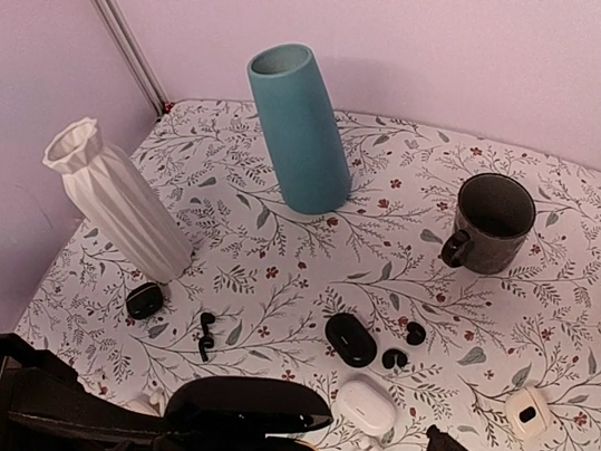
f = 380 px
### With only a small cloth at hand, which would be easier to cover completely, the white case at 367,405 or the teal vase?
the white case

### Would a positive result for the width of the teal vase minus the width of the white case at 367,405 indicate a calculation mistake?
no

